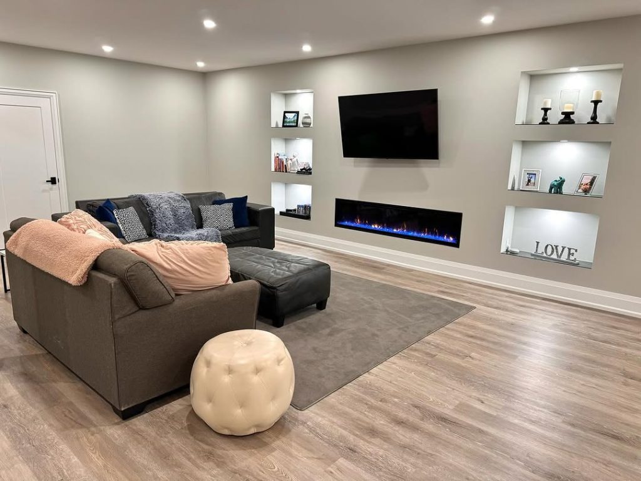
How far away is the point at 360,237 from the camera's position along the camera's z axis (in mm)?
6297

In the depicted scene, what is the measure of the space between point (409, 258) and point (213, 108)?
15.0ft

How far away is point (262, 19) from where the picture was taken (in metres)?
4.39

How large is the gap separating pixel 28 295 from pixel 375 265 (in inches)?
151

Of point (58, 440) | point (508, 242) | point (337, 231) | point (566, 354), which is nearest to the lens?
point (58, 440)

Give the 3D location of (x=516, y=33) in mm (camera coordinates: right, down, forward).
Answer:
(2026, -2143, 4629)

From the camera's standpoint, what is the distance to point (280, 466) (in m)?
2.13

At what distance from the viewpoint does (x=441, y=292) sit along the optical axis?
4785mm

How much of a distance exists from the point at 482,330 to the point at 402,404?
4.79 feet

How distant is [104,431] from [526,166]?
469 cm

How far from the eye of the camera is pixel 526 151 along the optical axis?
4.96 metres

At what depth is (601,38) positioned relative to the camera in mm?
4141

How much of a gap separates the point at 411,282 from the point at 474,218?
41.3 inches

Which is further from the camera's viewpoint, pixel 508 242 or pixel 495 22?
pixel 508 242

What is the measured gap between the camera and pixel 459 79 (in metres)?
5.07

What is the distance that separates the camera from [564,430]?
2.49 m

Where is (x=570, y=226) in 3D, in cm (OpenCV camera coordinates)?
(267, -15, 477)

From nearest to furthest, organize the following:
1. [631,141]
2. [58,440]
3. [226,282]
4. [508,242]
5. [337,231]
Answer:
1. [58,440]
2. [226,282]
3. [631,141]
4. [508,242]
5. [337,231]

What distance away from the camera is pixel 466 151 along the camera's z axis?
16.9 ft

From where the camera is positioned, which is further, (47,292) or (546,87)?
(546,87)

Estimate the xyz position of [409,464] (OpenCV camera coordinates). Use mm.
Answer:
(436, 1094, 2184)

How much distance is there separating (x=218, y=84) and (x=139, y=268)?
6267 mm

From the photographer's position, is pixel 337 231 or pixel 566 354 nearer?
pixel 566 354
